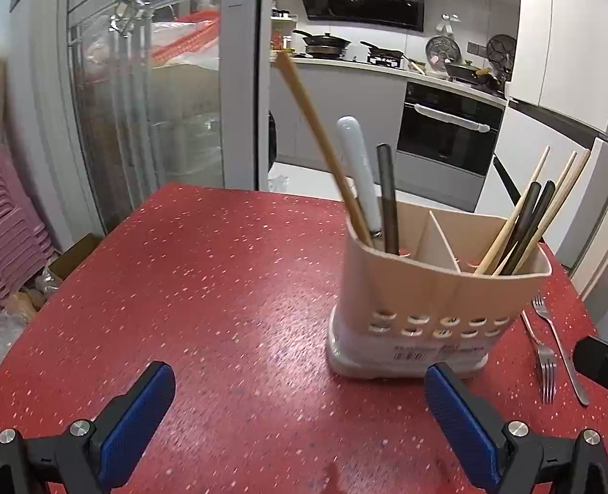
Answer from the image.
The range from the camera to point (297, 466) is 0.17 m.
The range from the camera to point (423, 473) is 0.16 m.
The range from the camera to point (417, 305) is 0.18 m.
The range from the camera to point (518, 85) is 0.82 m.
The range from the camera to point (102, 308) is 0.28 m.
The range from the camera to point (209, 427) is 0.19 m.
